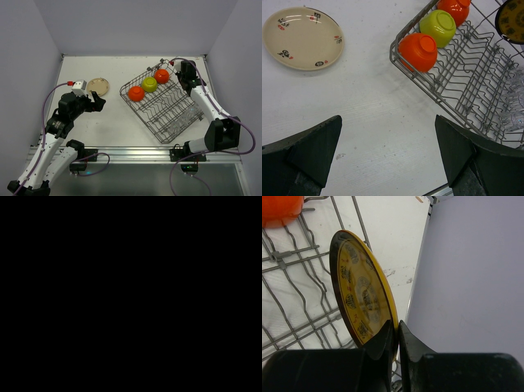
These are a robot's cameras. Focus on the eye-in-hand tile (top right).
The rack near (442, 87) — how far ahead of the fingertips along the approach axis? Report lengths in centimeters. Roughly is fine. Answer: 25 centimeters
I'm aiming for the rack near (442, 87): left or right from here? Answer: Right
